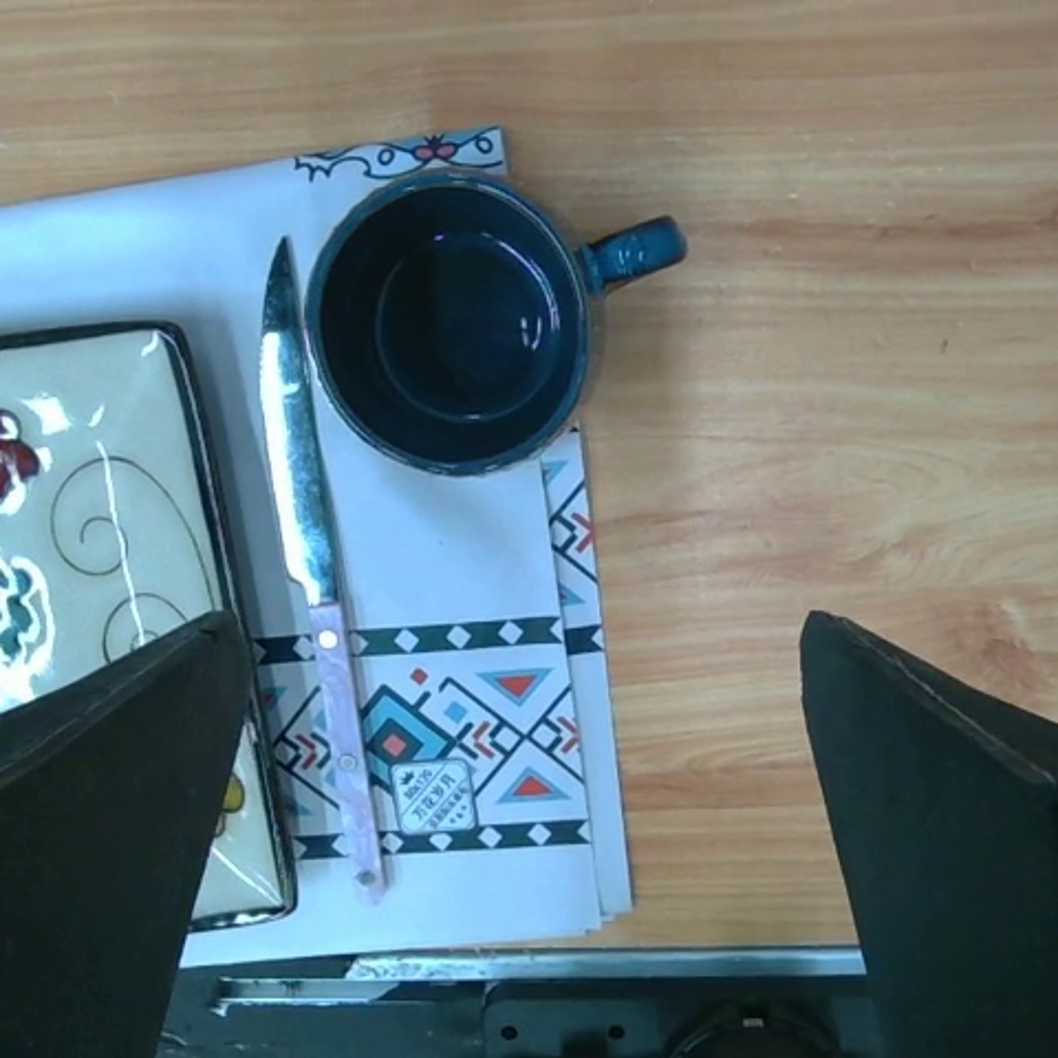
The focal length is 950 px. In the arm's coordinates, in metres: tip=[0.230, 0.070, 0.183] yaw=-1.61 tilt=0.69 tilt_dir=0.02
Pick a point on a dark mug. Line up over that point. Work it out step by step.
Dark mug: at (459, 287)
Spot straight below the gripper: (533, 484)
Error right in the picture ≈ -0.023 m
Error up in the picture ≈ 0.063 m
Picture right, in the arm's axes = (cos(yaw), sin(yaw)) = (cos(-1.61), sin(-1.61)) = (-0.039, -0.999)
Picture up, in the arm's axes = (-sin(yaw), cos(yaw)) = (0.999, -0.039)
Move = error right × picture right + error up × picture up = -0.023 × (-0.039, -0.999) + 0.063 × (0.999, -0.039) = (0.064, 0.021) m
Target = tip + move = (0.230, 0.070) + (0.064, 0.021) = (0.294, 0.091) m
Distance to move = √(0.064² + 0.021²) = 0.067 m
Lined up already (within 0.02 m)? 0.067 ≥ 0.02, so no
